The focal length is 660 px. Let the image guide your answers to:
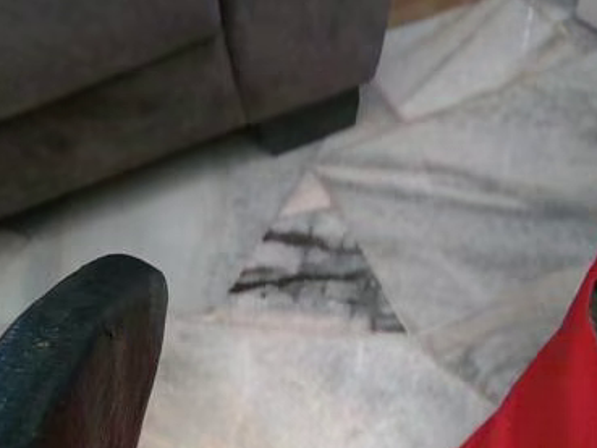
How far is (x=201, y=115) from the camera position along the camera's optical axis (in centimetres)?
75.2

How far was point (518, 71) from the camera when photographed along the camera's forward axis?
87.5 cm

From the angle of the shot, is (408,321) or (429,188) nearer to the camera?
(408,321)

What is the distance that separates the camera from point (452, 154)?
810 mm

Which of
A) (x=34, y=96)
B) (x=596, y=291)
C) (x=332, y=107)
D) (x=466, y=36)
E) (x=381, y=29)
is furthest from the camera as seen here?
(x=466, y=36)

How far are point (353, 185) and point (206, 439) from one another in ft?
1.140

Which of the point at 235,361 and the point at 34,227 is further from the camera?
the point at 34,227

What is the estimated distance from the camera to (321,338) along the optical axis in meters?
0.686

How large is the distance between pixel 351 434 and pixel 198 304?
232 mm

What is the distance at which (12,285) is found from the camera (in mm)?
805

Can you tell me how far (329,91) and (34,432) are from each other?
29.38 inches

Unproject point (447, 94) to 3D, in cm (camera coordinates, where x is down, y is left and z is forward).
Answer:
(-17.5, -20.1, 87.4)

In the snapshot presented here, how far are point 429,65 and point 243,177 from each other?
0.310 metres

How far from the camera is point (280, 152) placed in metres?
0.859

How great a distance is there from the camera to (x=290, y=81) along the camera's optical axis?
0.749m

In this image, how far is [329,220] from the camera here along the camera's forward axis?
0.781m

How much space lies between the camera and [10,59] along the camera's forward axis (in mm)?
589

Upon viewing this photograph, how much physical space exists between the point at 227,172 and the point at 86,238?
7.66 inches

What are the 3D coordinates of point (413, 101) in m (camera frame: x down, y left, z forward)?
(-0.166, -0.155, 0.877)

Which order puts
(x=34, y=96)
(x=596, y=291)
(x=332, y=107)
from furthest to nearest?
(x=332, y=107) > (x=34, y=96) > (x=596, y=291)

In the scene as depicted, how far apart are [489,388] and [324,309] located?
0.192 m

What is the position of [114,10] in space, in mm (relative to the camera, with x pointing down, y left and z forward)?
(-190, 164, 593)
